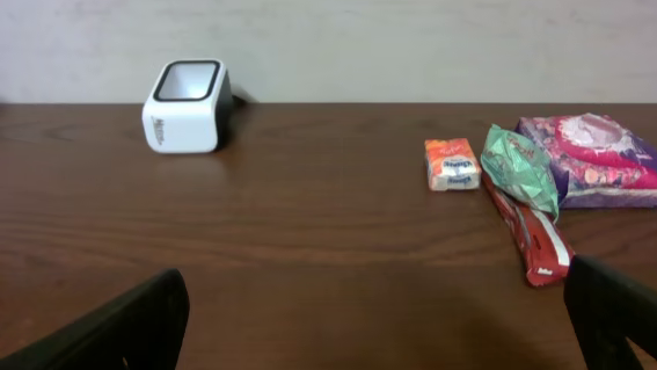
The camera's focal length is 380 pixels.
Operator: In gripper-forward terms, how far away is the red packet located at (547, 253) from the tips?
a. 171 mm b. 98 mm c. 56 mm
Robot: a
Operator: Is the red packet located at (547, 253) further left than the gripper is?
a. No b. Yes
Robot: a
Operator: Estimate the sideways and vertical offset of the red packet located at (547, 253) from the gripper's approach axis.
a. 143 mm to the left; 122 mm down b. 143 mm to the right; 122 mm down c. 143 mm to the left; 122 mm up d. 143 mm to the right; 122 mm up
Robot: b
